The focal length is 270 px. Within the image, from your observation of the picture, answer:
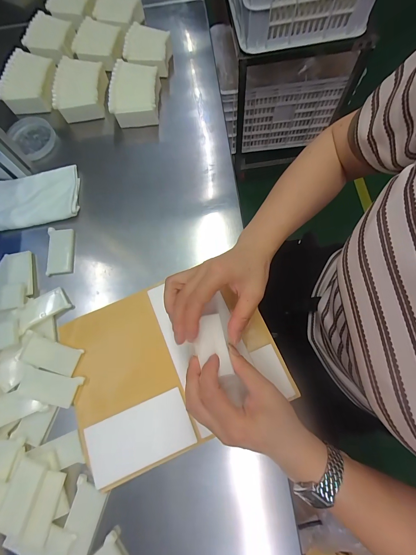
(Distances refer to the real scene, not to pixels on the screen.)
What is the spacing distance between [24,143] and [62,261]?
0.270 meters

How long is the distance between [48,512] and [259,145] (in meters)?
1.262

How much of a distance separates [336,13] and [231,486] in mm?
1013

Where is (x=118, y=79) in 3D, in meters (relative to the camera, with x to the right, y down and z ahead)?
(-0.160, -0.356, 0.484)

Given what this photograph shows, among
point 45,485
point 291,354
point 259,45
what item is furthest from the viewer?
point 259,45

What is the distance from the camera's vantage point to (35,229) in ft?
1.460

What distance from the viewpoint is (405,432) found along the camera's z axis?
0.213m

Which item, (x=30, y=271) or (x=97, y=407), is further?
(x=30, y=271)

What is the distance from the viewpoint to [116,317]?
1.299ft

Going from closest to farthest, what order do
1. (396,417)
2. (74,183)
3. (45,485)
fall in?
(396,417) → (45,485) → (74,183)

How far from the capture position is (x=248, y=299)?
0.996ft

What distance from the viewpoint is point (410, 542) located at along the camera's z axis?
0.247 meters

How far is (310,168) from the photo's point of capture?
1.167ft

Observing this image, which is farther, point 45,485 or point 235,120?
point 235,120

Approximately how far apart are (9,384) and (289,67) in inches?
45.73

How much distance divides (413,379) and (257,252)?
189 millimetres

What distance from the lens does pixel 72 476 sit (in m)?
0.331

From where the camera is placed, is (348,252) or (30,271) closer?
(348,252)

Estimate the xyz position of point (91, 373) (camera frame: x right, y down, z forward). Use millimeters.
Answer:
(-161, 132, 371)

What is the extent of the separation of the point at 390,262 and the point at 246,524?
32.5 centimetres

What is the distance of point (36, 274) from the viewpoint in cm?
43.0

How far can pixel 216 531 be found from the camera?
12.17 inches

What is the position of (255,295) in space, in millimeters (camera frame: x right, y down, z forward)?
(54, 20, 305)
